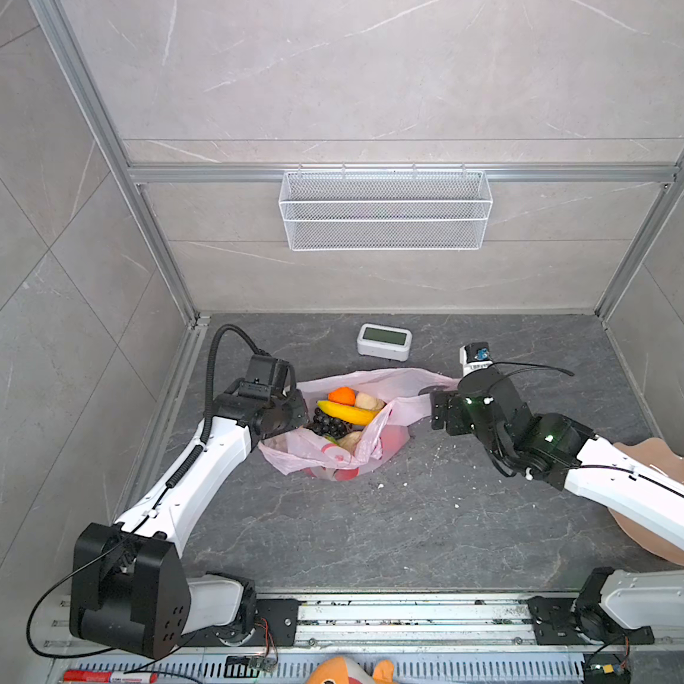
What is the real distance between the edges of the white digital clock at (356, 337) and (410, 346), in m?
0.14
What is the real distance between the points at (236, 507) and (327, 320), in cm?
54.8
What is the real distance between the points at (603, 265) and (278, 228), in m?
0.84
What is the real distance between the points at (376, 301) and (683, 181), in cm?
77.3
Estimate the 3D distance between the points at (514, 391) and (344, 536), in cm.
48.8
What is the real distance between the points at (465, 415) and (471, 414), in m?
0.09
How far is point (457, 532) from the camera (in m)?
0.85
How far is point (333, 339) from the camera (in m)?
1.18
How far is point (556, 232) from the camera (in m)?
1.07
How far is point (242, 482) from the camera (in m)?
0.92
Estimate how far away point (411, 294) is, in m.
1.22
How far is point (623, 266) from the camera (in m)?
1.14
